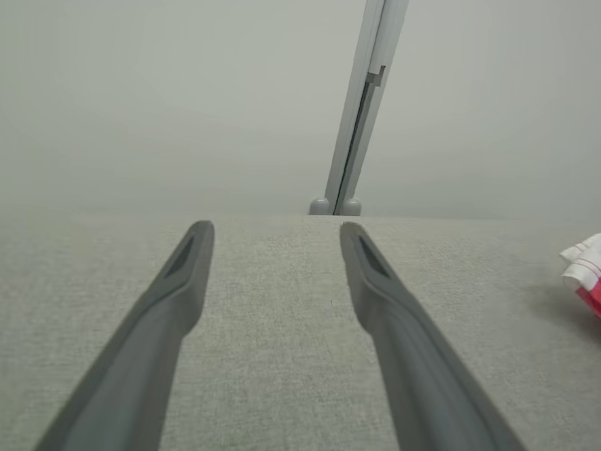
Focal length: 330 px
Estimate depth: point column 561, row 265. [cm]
34.7 centimeters from the camera.
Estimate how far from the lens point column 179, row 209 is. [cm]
Depth: 63.7 centimeters.
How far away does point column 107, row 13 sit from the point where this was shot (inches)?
The depth is 17.7 inches.
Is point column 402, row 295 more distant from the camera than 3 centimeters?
Yep
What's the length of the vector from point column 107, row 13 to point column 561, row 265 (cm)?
They're about 66.2 centimeters apart.
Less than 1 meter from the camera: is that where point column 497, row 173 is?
Yep
